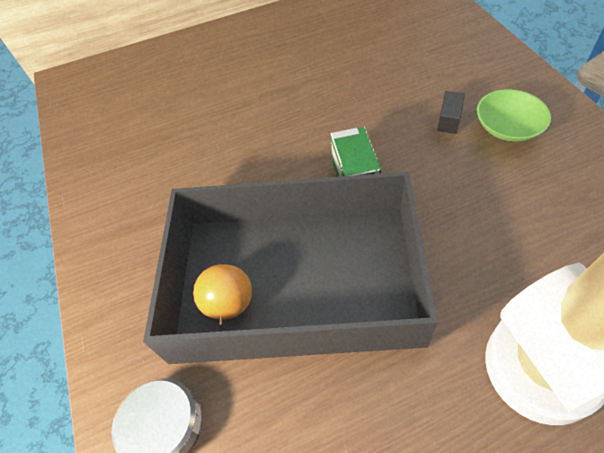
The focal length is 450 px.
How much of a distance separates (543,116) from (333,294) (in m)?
0.422

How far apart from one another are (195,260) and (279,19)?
0.554 metres

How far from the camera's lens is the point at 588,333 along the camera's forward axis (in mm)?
353

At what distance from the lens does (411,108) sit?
0.730 m

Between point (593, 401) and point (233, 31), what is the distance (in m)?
0.837

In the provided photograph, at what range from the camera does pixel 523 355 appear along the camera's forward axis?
17.52 inches

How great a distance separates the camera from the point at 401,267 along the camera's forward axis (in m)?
0.569

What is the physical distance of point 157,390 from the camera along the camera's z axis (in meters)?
0.484

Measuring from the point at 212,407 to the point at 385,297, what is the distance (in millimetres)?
232

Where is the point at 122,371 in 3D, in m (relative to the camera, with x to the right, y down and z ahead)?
(-0.206, 0.167, 0.537)

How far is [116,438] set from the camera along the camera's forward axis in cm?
46.2

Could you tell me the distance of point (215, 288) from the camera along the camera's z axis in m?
0.508

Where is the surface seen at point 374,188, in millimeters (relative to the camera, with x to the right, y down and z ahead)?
(93, -49, 579)

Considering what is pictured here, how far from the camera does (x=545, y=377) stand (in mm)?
402

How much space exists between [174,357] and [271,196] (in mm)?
225

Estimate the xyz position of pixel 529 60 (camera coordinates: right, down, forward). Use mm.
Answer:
(396, -289, 767)

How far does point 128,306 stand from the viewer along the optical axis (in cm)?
58.3

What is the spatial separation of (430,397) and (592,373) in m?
0.174
